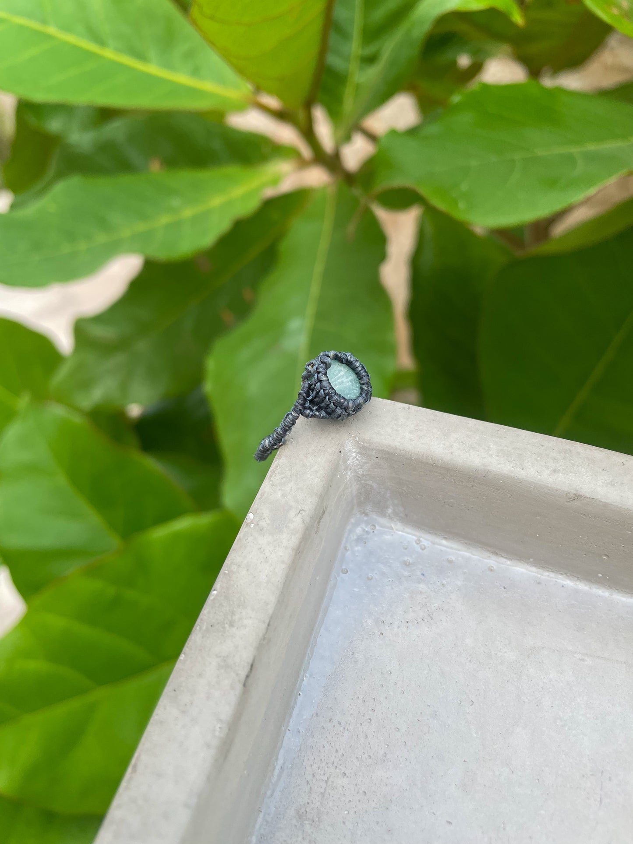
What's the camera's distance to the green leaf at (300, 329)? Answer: 14.0 in
